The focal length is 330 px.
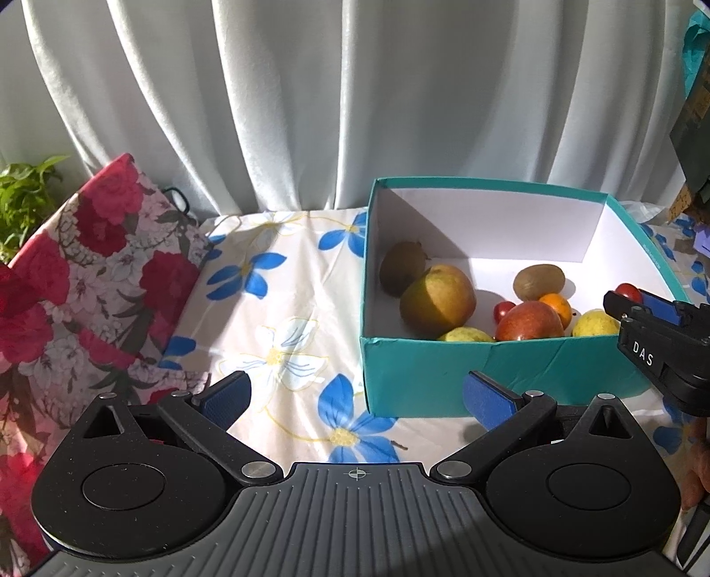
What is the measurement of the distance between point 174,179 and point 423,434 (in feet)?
1.677

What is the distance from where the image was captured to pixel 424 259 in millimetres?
356

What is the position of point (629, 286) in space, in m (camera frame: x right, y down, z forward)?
(0.206, -0.005, 0.185)

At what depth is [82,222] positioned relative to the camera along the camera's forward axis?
0.260 metres

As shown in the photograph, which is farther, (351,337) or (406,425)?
(351,337)

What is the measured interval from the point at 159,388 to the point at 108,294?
11.5 centimetres

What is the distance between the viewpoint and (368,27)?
11.26 inches

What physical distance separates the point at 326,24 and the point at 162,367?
0.434 m

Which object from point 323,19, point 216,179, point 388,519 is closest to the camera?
point 388,519

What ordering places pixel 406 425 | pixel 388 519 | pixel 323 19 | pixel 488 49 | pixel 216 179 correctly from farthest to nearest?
pixel 216 179 > pixel 488 49 > pixel 323 19 > pixel 406 425 > pixel 388 519

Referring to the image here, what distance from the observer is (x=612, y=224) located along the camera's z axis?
0.960ft

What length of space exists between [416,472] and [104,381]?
340 millimetres

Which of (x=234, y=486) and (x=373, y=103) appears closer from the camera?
(x=234, y=486)

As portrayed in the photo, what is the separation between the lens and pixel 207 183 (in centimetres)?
45.1

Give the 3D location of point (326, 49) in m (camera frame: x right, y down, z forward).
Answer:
(-0.034, -0.292, 0.319)

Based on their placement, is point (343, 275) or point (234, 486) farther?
point (343, 275)

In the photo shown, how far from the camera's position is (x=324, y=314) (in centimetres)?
34.5

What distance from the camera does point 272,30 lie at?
0.289 metres

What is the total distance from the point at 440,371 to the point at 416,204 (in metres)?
0.205

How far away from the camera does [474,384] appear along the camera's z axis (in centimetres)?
12.4

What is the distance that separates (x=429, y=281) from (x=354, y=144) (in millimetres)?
235

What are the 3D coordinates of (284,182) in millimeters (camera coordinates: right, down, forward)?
(-100, -158, 449)

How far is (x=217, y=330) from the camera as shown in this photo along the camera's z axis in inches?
13.44
